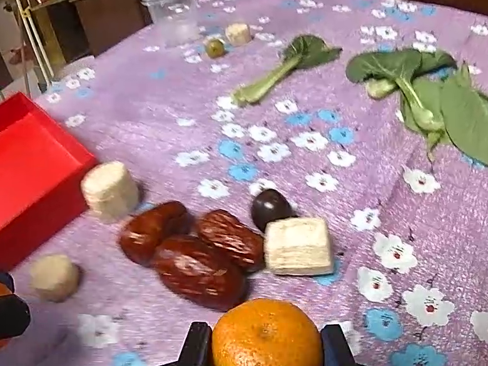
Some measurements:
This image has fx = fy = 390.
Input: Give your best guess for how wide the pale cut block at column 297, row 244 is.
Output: approximately 1.3 in
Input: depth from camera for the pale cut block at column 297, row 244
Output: approximately 7.4 in
